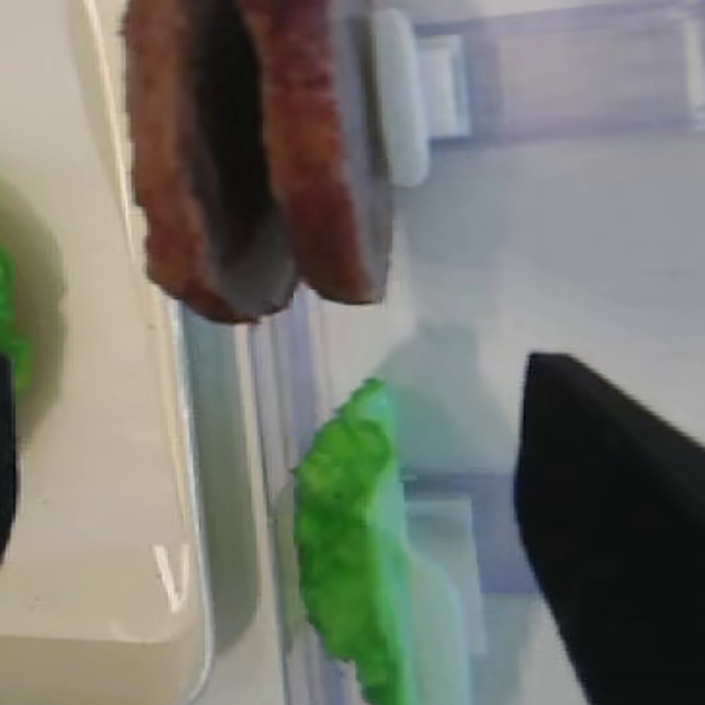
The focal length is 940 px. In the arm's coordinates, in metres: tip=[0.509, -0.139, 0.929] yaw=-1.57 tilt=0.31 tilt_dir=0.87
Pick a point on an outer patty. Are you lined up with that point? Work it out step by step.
Outer patty: pixel (217, 250)
Where the gripper would land: (339, 296)
Error right in the image ~ -0.024 m
Error up in the image ~ 0.009 m
Image right, in the arm's axes = (cos(yaw), sin(yaw)) = (cos(-1.57), sin(-1.57)) = (0.001, -1.000)
Image up, in the arm's axes = (-sin(yaw), cos(yaw)) = (1.000, 0.001)
Move = error right * image right + error up * image up = -0.024 * (0.001, -1.000) + 0.009 * (1.000, 0.001) = (0.009, 0.024) m
Goal = tip + move = (0.509, -0.139) + (0.009, 0.024) = (0.518, -0.115) m
Length of the move = sqrt(0.009**2 + 0.024**2) = 0.026 m
Lined up (within 0.02 m)? 0.026 >= 0.02, so no
